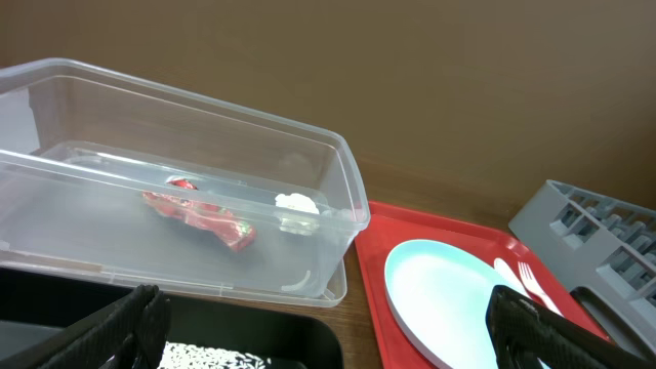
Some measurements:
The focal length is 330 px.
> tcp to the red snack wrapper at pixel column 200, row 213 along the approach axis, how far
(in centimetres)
about 12.9 centimetres
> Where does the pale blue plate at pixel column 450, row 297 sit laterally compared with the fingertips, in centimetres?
13.7 centimetres right
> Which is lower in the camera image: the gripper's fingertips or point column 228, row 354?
point column 228, row 354
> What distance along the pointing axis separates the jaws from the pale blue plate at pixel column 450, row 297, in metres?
about 0.208 metres
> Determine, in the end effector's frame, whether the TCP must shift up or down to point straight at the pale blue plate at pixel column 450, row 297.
down
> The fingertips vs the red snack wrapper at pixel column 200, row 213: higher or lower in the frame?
lower
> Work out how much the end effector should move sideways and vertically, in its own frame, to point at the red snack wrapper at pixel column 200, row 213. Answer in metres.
0.089 metres left and 0.048 metres down
